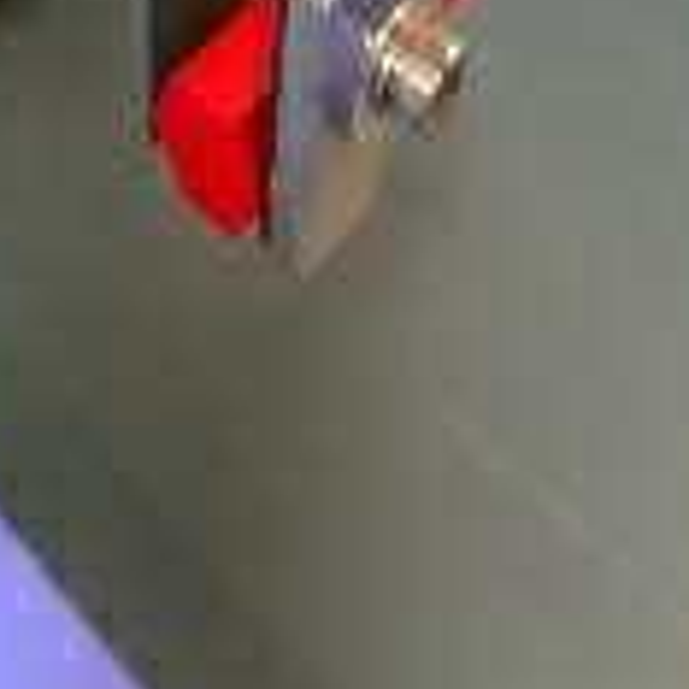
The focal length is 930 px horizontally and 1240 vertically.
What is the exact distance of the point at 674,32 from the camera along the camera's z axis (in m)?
0.282

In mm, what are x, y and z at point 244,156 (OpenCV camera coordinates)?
(-16, -22, 143)

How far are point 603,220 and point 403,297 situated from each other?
0.057m

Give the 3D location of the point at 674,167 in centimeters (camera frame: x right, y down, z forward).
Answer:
(8.5, -3.5, 25.9)

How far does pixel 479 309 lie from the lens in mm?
231

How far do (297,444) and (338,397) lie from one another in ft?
0.045

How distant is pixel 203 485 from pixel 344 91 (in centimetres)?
10.0

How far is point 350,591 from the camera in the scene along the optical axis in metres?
0.195

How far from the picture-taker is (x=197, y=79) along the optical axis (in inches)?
5.70

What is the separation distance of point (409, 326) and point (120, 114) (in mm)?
88

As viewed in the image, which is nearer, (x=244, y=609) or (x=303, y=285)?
(x=244, y=609)

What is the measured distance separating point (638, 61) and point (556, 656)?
139 millimetres

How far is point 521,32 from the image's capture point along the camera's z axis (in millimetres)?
274

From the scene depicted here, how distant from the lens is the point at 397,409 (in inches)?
8.48

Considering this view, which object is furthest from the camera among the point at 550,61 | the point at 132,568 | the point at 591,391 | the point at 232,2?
the point at 550,61

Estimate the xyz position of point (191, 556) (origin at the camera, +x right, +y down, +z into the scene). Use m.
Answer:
(-0.032, 0.034, 0.192)

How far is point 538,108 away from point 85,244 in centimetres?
12.6

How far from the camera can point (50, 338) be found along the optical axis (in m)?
0.209

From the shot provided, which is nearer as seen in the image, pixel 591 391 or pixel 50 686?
pixel 50 686

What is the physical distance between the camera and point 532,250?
0.241 m

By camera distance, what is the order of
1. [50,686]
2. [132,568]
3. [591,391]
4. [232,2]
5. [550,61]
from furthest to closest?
[550,61]
[591,391]
[132,568]
[232,2]
[50,686]

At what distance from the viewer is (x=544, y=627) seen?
0.199 metres
